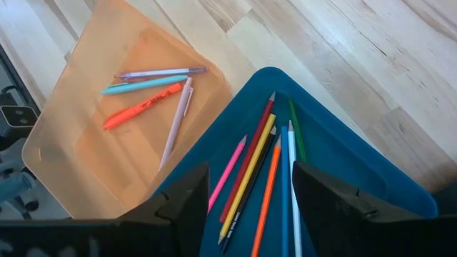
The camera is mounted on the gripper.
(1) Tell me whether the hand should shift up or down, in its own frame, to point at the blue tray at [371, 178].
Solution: down
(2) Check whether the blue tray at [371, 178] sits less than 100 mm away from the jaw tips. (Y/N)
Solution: N
